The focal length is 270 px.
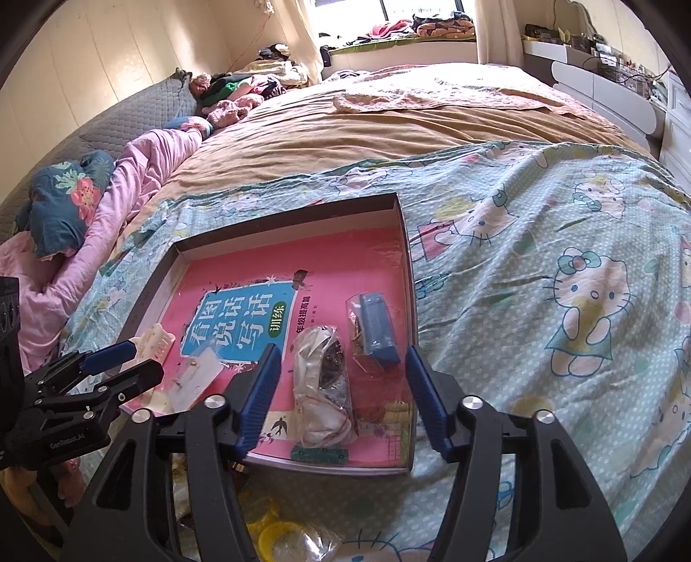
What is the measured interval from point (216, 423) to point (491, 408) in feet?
0.278

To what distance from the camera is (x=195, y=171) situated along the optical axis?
68.5cm

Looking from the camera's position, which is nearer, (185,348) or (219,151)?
(185,348)

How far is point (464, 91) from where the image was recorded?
54.9cm

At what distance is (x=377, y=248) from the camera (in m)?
0.243

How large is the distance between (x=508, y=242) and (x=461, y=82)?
2.689 feet

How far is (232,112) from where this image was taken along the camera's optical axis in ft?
3.610

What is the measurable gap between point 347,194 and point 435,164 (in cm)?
12.8

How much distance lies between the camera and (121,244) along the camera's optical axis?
0.556 meters

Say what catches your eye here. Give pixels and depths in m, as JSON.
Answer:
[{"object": "blue packet", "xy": [378, 327], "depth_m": 0.154}]

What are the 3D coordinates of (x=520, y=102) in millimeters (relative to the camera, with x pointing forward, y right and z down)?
(422, 436, -447)

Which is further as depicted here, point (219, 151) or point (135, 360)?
point (219, 151)

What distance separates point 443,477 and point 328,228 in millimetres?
241

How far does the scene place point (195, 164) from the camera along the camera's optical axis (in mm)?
764

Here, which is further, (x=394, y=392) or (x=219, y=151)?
(x=219, y=151)

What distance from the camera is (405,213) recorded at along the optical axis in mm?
265

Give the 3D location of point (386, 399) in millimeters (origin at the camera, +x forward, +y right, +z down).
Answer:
(155, 28, 73)

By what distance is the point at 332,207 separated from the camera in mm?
255
